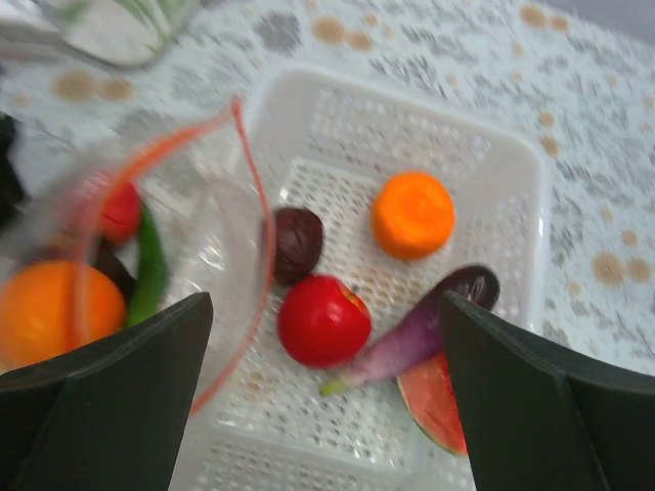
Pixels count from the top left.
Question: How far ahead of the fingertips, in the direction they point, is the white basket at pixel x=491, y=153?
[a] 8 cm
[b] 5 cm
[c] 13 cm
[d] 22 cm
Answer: d

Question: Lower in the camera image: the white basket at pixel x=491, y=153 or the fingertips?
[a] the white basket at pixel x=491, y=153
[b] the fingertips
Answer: b

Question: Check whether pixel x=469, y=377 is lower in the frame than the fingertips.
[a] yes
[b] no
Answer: a

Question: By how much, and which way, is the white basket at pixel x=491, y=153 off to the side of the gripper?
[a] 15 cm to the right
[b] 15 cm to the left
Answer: a

